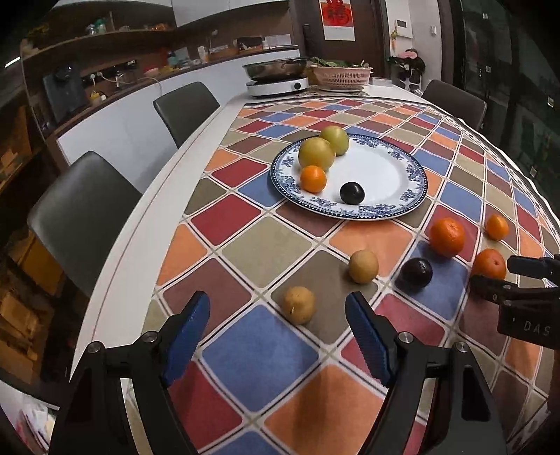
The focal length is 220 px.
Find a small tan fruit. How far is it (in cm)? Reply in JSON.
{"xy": [362, 264], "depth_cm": 15.6}
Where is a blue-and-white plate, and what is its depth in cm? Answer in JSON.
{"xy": [393, 180], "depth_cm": 24.9}
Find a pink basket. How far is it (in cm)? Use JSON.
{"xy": [335, 78], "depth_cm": 58.8}
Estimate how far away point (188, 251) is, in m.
0.22
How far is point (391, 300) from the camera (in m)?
0.15
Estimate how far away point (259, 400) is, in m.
0.12
